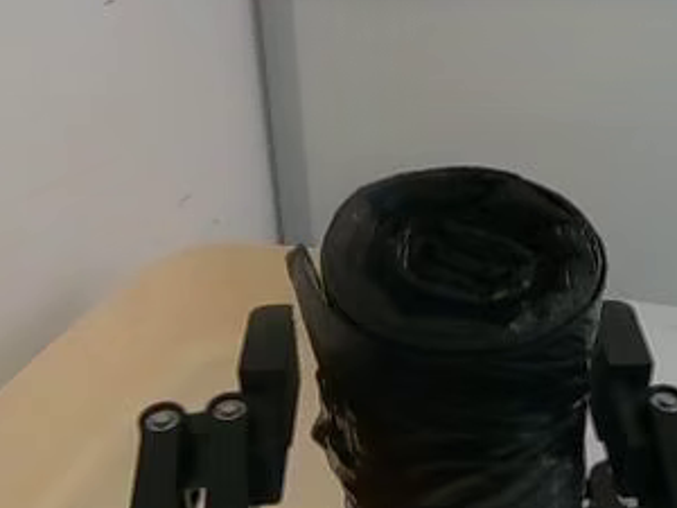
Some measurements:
From where this photo was taken, how far away is pixel 269,389? 16.3 centimetres
Does pixel 188,391 fall at a range of less than 100 centimetres from the camera? Yes or no? Yes
Please tell me the depth of pixel 107,305 as seen from the camera. 57.6 centimetres
At what distance from the camera does pixel 204,129 appear? 74.6 centimetres
What is the Euclidean distance between pixel 204,129 and pixel 229,317? 18.1 centimetres
From where this photo was taken, how far away is pixel 229,317? 64.6 centimetres
